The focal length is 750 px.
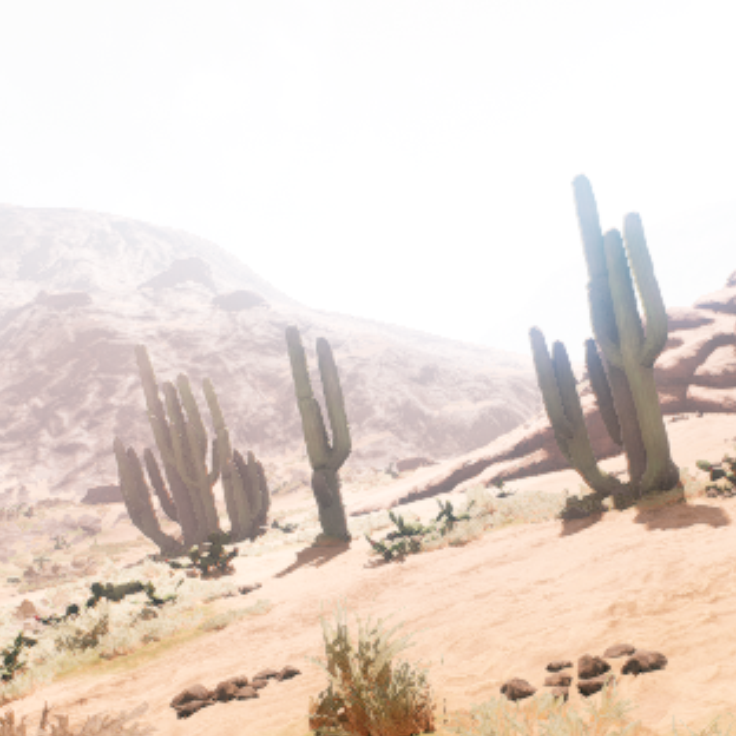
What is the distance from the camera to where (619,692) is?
2.64 metres

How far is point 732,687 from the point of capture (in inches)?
92.9

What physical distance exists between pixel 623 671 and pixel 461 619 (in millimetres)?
1928

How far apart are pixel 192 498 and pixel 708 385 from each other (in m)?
13.7

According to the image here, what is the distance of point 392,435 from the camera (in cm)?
4825

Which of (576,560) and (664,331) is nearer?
(576,560)

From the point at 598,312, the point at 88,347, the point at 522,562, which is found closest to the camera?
the point at 522,562

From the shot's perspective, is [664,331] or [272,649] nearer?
[272,649]

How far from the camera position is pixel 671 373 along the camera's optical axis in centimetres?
1998

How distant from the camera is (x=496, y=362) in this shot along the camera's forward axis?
74.0 meters

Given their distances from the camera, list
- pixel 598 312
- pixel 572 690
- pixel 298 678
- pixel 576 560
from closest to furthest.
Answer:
pixel 572 690 → pixel 298 678 → pixel 576 560 → pixel 598 312

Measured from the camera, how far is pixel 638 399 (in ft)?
27.5

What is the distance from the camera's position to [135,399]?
54.4 metres

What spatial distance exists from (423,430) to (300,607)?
1668 inches

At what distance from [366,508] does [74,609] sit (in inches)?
362

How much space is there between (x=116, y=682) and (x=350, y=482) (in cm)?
2644

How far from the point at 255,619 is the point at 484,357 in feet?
230

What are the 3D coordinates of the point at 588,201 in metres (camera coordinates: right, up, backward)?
(2.66, 1.88, -9.37)

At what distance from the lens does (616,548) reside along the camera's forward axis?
574 centimetres

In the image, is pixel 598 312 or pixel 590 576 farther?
pixel 598 312

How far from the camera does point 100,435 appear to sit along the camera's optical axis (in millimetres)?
51289

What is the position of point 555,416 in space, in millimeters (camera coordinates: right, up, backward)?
(2245, -620, -8870)

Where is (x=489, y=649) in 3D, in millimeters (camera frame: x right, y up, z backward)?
(632, -1466, -3672)
